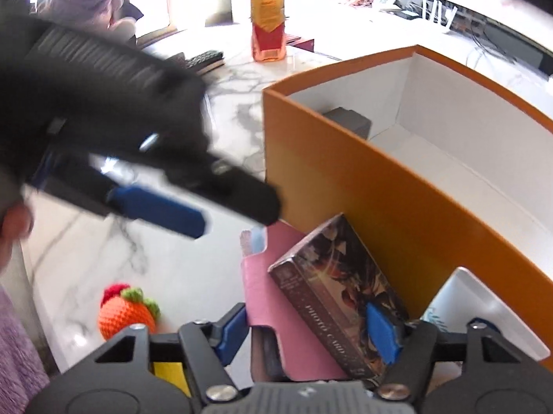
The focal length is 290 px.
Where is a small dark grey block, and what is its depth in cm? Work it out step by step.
Location: (349, 120)
Edges: (331, 109), (370, 131)
Size in pixels = sqrt((370 - 331)^2 + (131 - 109)^2) = 45 px
Physical size: about 3.7 cm
Depth = focal length * physical size / size in pixels = 290 * 3.7 / 45 = 23.8 cm
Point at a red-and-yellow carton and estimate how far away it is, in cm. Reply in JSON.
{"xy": [268, 26], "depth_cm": 40.5}
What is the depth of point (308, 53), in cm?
49.7
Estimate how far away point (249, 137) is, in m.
0.326
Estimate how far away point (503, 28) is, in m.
1.068
